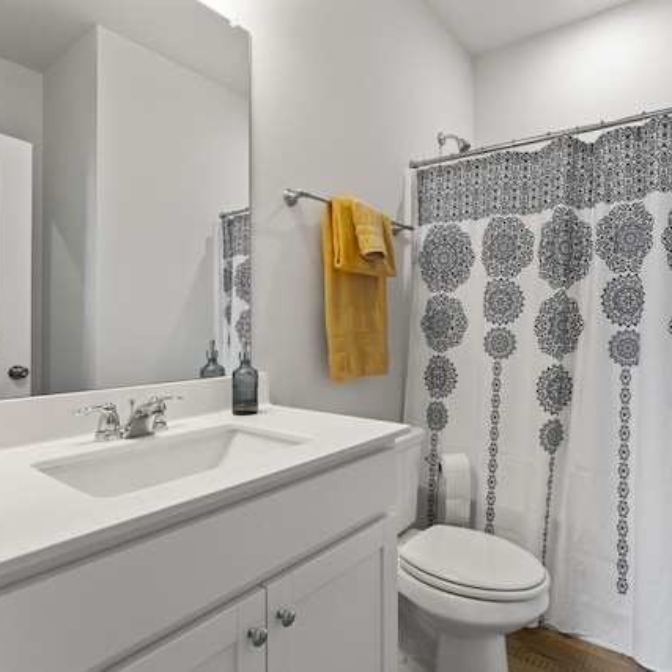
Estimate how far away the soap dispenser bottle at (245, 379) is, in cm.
126.6
